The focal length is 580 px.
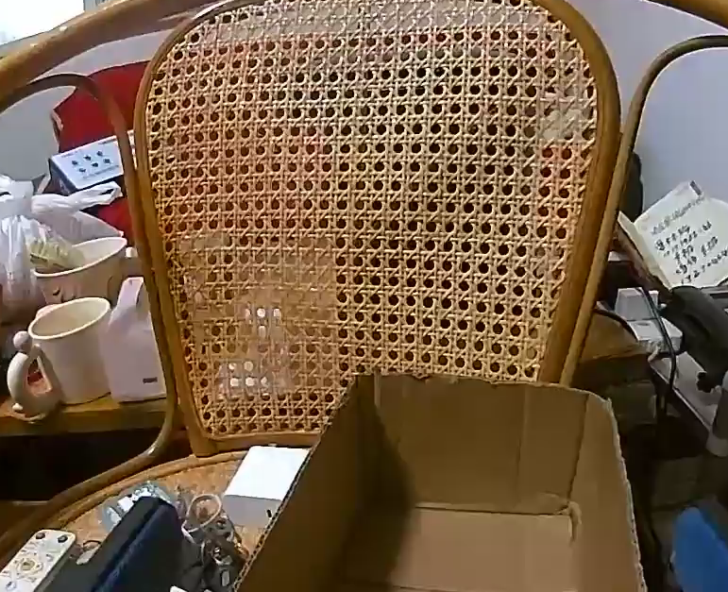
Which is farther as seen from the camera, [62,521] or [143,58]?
[143,58]

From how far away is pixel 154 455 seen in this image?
491 millimetres

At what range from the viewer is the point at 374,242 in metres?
0.443

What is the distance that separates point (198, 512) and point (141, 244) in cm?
22.6

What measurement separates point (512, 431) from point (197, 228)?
294 millimetres

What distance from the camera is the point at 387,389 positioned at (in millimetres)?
385

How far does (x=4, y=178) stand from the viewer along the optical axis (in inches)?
26.98

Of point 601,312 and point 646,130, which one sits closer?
point 601,312

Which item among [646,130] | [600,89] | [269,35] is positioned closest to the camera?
[600,89]

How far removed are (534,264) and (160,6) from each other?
0.380 metres

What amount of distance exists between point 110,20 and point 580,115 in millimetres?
392

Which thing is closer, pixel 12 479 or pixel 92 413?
pixel 92 413

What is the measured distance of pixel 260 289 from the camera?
1.544 feet

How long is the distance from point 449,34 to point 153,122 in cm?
25.0

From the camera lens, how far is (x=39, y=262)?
0.755m

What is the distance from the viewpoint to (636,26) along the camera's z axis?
4.462 feet

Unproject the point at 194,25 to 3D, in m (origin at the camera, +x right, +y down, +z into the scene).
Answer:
(-0.147, -0.230, 0.444)

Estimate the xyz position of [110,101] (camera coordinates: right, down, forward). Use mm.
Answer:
(-227, -174, 465)

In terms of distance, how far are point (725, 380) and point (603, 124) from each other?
374 mm

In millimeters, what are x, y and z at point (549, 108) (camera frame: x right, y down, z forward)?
(129, -136, 386)

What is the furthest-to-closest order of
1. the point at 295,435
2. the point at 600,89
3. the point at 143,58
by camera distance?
the point at 143,58 → the point at 295,435 → the point at 600,89

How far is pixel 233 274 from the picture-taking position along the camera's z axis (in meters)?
0.470

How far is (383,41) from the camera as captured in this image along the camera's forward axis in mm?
420
